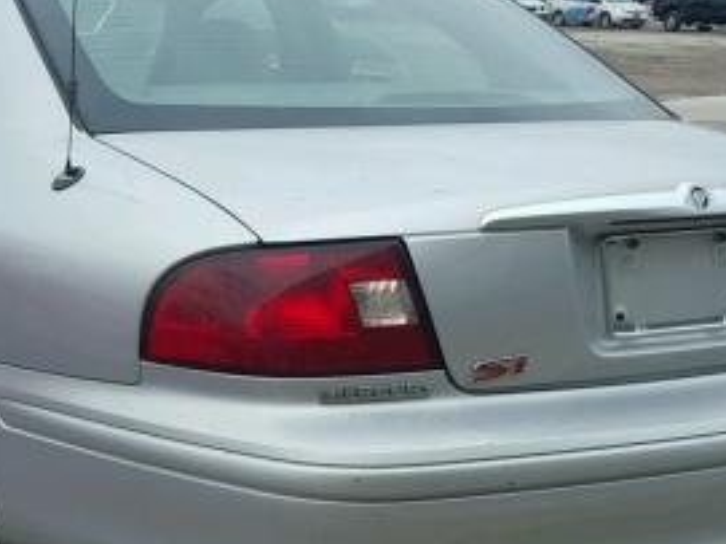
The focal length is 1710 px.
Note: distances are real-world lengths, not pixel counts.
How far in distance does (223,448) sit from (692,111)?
5910 millimetres

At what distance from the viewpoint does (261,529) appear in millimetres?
2775

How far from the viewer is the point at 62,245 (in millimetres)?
3042

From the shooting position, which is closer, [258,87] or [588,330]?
[588,330]

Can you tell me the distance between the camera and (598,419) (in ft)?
9.73

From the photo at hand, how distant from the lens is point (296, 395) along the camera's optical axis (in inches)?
110

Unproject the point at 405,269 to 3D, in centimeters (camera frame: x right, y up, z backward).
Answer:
(7, 0, -284)

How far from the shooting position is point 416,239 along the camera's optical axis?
113 inches

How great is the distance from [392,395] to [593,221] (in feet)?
1.59

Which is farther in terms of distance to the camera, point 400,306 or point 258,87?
point 258,87

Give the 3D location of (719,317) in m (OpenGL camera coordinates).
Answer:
(0.66, -0.09, -3.21)

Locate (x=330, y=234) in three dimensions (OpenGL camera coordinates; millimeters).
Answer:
(-54, 61, -2836)

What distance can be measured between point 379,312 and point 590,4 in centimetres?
5666

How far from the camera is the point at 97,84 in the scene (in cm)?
338

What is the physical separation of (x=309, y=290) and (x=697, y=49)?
42.1 meters

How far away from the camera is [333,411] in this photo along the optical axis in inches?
110

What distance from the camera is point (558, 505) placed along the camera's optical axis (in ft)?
9.43

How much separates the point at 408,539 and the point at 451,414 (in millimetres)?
228

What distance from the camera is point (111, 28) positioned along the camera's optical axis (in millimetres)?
3575

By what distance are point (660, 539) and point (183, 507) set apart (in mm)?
838

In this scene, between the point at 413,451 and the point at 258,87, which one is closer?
the point at 413,451
